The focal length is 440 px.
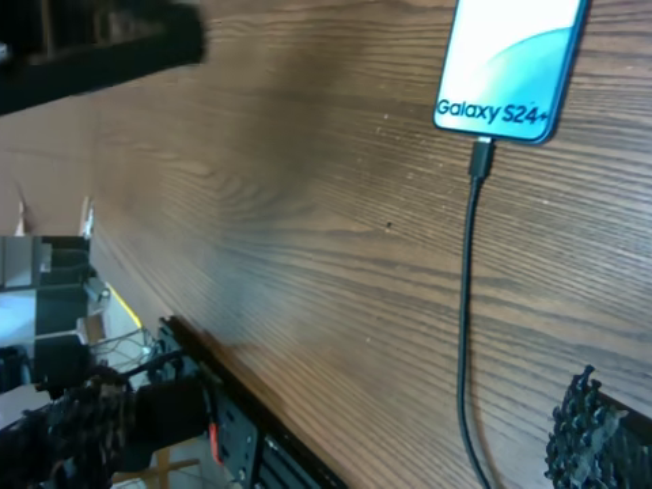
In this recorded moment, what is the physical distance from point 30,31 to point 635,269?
257 millimetres

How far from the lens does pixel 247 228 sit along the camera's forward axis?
452 millimetres

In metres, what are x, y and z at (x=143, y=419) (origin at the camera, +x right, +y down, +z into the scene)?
(-0.167, 0.160, 0.411)

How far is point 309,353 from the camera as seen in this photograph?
38.3 cm

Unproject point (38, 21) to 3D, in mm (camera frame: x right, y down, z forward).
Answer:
(-91, -71, 142)

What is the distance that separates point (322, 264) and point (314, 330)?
59mm

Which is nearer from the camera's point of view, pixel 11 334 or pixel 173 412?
pixel 173 412

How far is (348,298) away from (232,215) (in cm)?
18.7

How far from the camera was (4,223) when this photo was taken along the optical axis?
31.78 inches

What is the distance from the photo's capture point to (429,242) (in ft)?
0.936

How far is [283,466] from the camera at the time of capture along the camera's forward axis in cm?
38.8

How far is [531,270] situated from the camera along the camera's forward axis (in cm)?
23.5

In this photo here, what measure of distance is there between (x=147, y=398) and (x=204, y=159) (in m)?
0.264

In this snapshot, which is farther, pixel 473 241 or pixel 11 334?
pixel 11 334

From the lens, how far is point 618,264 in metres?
0.203

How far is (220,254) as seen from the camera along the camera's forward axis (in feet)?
1.625

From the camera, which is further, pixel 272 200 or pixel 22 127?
pixel 22 127
